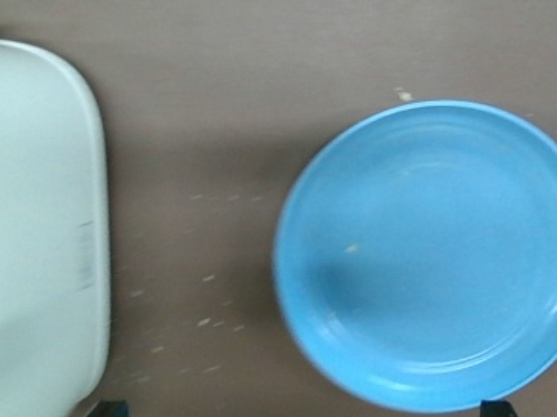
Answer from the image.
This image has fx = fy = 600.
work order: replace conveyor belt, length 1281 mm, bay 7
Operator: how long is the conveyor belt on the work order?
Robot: 1281 mm
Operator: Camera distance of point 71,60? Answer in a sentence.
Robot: It's roughly 0.368 m from the lens.
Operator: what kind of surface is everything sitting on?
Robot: it's all on a flat brownish surface with some light scuffs or specks on it.
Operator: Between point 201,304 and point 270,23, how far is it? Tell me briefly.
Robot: Just about 0.184 m.
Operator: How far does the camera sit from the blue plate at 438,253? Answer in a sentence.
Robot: The depth is 0.372 m.
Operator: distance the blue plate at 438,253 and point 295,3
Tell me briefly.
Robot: 0.178 m or so.
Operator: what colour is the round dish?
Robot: the round dish is blue.
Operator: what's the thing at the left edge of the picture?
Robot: a pale tray or board with rounded corners
